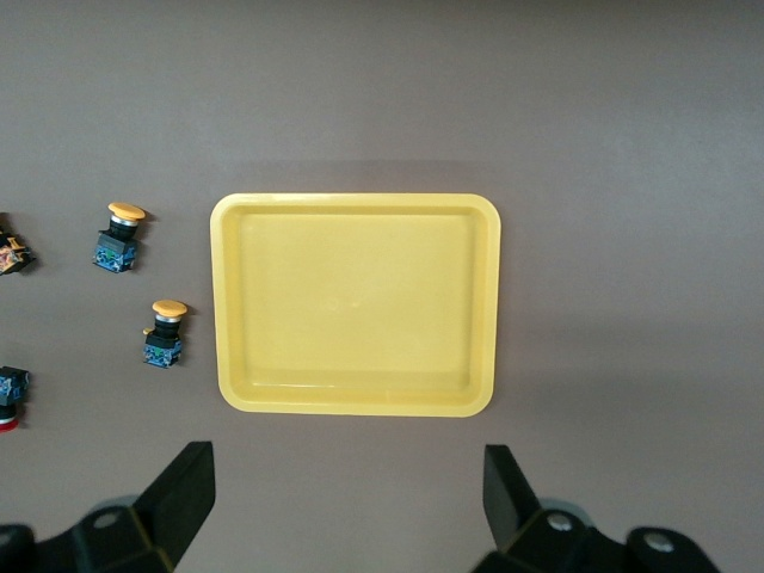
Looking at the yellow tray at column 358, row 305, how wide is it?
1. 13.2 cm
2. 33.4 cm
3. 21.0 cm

2

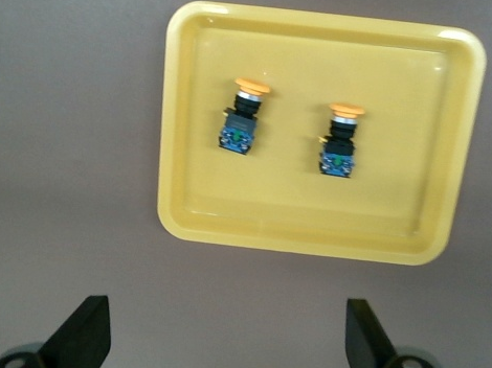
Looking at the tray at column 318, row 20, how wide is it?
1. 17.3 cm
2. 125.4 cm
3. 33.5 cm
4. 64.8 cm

3

